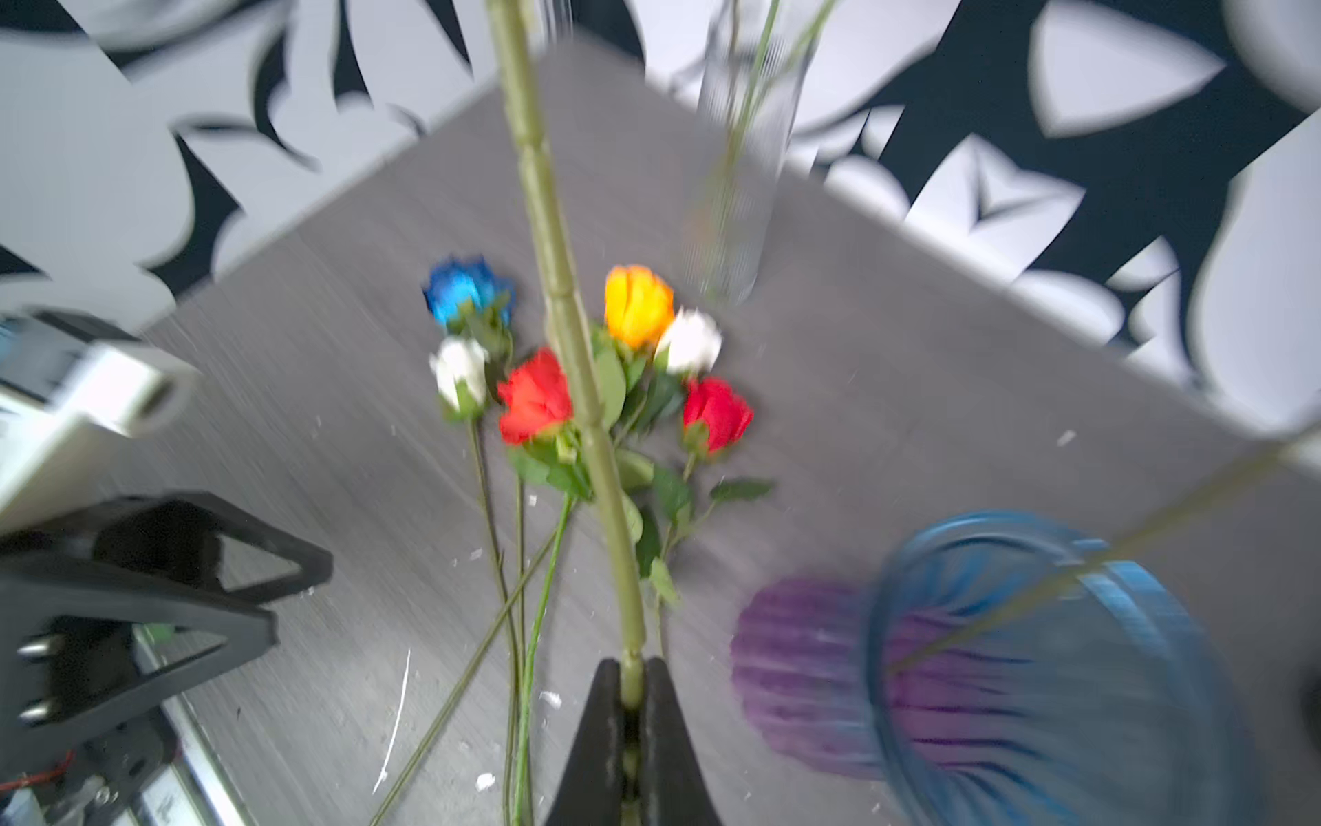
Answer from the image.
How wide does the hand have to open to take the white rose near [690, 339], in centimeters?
4.8 cm
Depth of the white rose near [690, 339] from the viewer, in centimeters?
38.6 cm
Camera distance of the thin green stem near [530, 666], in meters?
0.323 m
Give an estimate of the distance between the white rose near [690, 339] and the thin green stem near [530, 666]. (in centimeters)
26.1 cm
